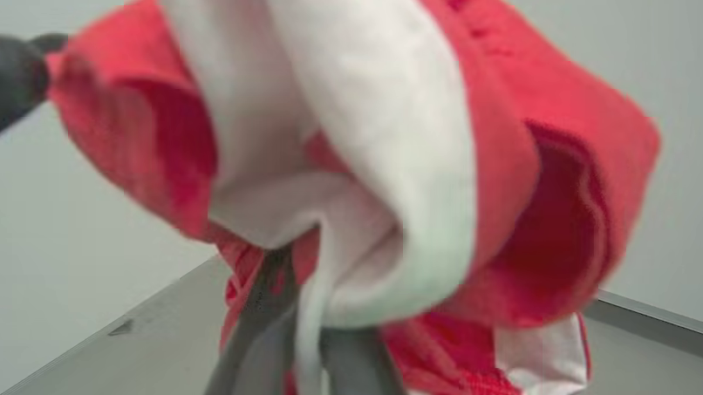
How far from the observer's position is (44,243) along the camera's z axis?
2.018ft

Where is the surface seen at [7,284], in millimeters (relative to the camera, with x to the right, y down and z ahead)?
(-529, 135, 584)

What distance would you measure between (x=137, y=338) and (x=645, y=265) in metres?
0.87

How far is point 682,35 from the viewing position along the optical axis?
0.54 m

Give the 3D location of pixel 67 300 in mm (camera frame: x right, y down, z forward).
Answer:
(-485, 177, 667)

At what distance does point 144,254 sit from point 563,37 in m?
0.76

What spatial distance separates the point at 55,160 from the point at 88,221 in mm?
118

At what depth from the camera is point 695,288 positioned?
0.65 meters

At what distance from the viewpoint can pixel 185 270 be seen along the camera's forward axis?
0.86m

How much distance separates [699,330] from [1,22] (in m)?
1.07

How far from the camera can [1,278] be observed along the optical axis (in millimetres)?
573

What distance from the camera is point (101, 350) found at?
762 mm

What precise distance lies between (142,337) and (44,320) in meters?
0.19

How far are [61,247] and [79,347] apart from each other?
256mm

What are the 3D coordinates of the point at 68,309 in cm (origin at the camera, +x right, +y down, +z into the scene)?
(-48.8, 19.4, 67.3)

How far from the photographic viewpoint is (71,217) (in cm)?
64.0

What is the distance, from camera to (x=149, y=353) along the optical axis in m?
0.76

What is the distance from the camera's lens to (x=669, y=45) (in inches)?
21.74
